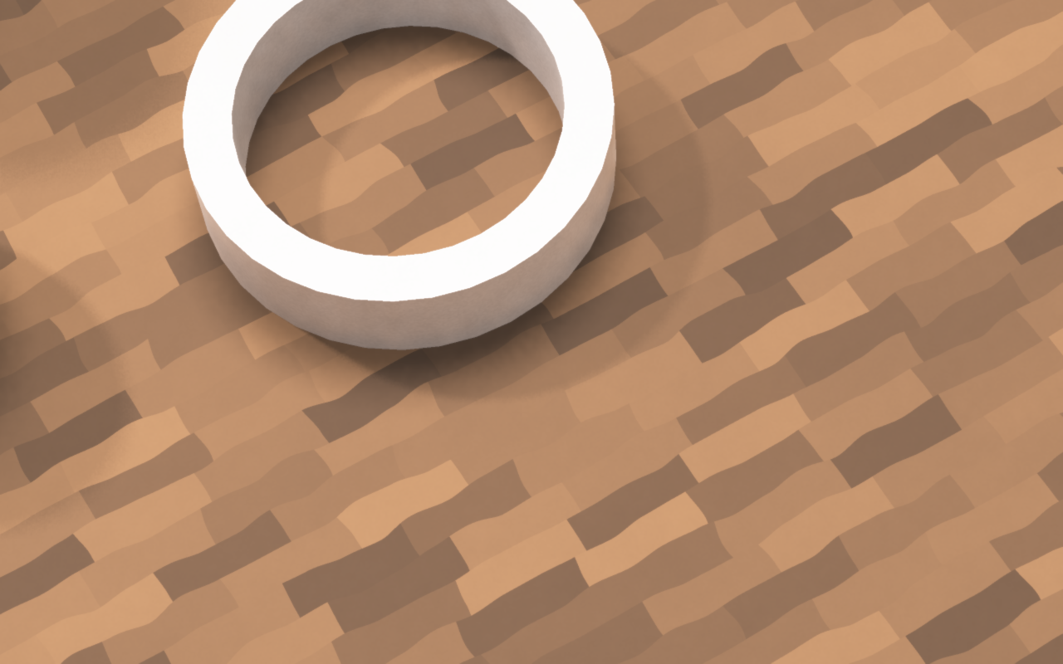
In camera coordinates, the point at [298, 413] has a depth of 26in.
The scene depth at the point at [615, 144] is 27in.
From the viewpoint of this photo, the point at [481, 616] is 25in away.
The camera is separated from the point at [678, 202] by 27in.
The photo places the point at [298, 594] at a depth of 25in.
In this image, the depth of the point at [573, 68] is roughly 26in.
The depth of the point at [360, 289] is 25in.
